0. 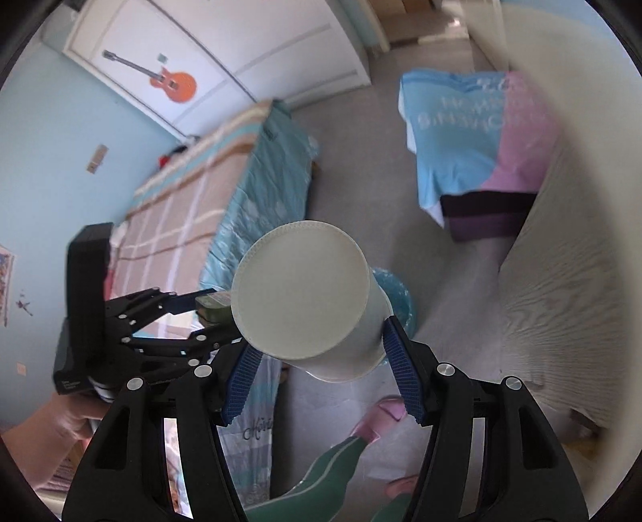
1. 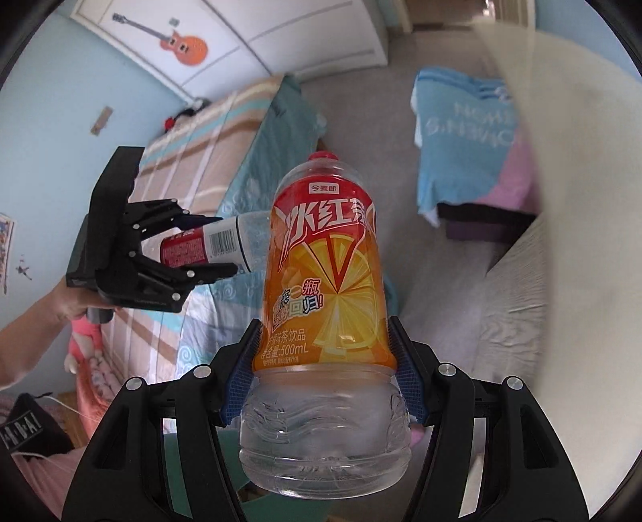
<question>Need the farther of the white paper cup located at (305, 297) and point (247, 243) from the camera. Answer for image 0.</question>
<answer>point (247, 243)</answer>
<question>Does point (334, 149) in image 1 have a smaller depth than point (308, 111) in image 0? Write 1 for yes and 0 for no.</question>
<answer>1</answer>
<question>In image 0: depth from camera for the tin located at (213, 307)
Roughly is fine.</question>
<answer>0.19 m</answer>
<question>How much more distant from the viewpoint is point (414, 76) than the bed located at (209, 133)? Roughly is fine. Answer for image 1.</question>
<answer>0.18 m</answer>
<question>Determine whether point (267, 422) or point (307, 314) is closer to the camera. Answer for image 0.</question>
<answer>point (307, 314)</answer>
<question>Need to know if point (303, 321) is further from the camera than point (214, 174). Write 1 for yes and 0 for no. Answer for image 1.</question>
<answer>0</answer>
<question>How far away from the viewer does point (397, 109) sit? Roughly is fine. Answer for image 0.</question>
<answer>1.12 m</answer>
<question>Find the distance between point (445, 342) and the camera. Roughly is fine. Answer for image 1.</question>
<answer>0.73 m</answer>
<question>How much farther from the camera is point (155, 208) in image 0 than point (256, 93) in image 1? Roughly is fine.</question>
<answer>0.29 m</answer>
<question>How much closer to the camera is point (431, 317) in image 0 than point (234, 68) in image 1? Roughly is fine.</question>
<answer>0.58 m</answer>
